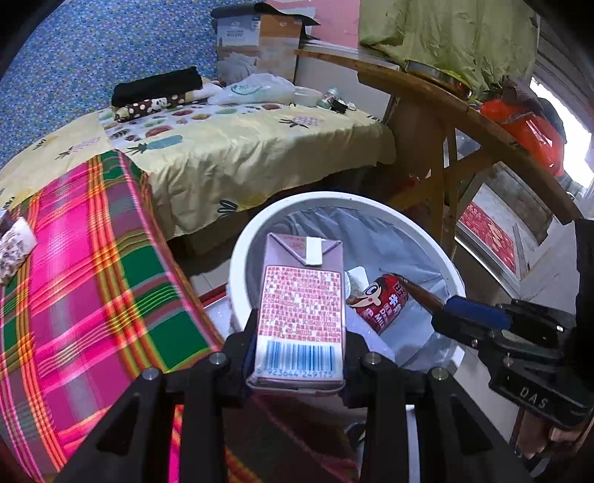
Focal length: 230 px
What depth would a depth sensor at the camera report for the spot at pixel [343, 160] in m?

0.791m.

How far away from the viewer does the spot at pixel [270, 133] sit in m?

0.593m.

The spot at pixel [338, 117] to the spot at pixel [270, 133], how far in m?

0.409m.

quick q: the spot at pixel [157, 274] under 0.3m from the cam?

Yes.

The spot at pixel [416, 292] is how far from the camera in m?

0.149m.

Now determine: the spot at pixel [338, 117] or the spot at pixel [388, 84], which is farther from the camera?

The spot at pixel [338, 117].

camera to the spot at pixel [108, 188] distance pls
Measure in m.

0.221m.

